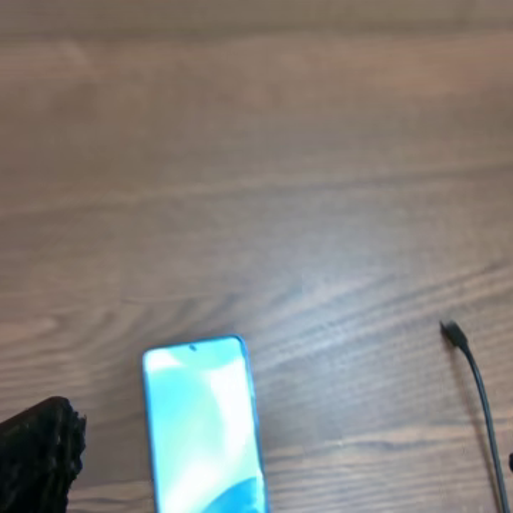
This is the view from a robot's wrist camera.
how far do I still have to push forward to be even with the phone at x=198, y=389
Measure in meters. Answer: Approx. 0.188 m.
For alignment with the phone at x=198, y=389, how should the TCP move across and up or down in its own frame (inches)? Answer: Shift 3.0 in left and 6.4 in down.
